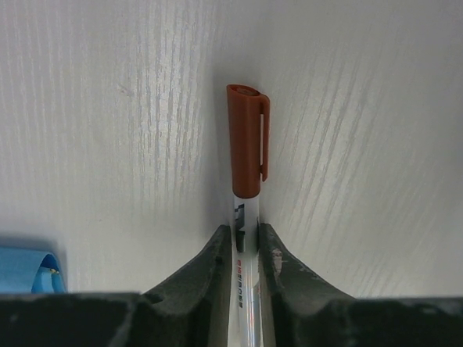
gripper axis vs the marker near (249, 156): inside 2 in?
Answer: Yes
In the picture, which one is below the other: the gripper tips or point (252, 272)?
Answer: Point (252, 272)
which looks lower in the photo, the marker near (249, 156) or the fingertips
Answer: The fingertips
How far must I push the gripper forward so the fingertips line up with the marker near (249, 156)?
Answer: Around 0.9 cm
